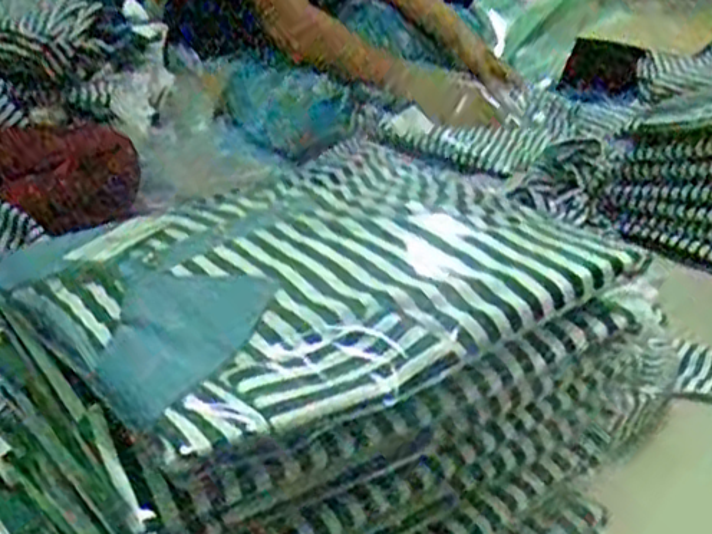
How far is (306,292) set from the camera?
48.3 cm

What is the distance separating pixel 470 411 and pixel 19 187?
1.095m

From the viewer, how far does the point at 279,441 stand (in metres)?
0.403

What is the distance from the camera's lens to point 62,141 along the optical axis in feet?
4.619

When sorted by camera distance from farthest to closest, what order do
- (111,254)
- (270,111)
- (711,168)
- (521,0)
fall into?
(521,0) → (270,111) → (711,168) → (111,254)

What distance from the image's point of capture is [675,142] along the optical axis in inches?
46.55

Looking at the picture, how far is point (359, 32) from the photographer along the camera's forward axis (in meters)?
1.629

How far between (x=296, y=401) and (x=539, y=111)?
126.5cm

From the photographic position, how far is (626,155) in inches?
47.86

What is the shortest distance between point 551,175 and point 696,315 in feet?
0.840

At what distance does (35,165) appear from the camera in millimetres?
1409

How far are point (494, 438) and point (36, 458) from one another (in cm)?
26.5

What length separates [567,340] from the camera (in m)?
0.484

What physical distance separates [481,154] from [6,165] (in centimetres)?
69.5

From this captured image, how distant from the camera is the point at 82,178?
57.36 inches

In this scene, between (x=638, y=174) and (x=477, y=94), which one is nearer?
(x=638, y=174)

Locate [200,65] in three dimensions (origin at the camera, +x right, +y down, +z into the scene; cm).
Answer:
(-23.6, -30.5, 147.5)

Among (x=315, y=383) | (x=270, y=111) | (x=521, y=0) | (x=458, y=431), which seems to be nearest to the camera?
(x=315, y=383)

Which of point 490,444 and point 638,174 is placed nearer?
point 490,444

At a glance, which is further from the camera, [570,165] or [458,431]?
[570,165]

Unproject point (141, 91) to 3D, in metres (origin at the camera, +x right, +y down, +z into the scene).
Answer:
(-0.309, -0.253, 1.403)

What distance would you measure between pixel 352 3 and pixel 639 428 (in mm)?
1046

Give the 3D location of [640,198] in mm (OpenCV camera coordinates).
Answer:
(352, -84, 1208)
